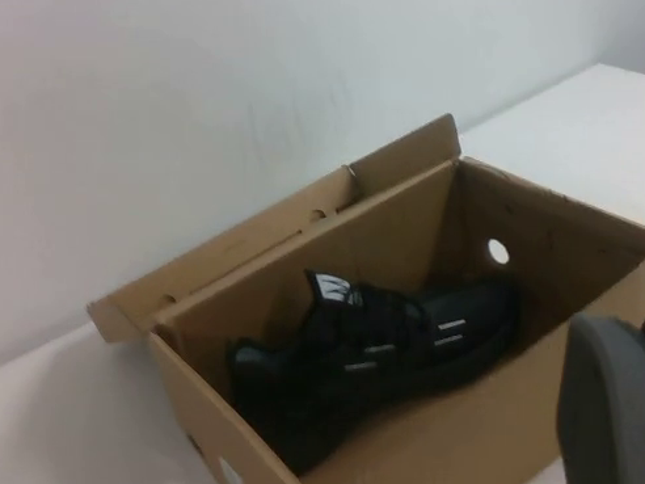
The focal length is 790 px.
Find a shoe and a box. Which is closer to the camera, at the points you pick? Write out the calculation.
Shoe: pixel (372, 348), depth ≈ 60.5 cm
Box: pixel (410, 217), depth ≈ 70.5 cm
Comparison: 60.5 < 70.5
Answer: shoe
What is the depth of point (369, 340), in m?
0.605
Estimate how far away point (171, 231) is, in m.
0.856
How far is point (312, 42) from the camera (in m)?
0.853
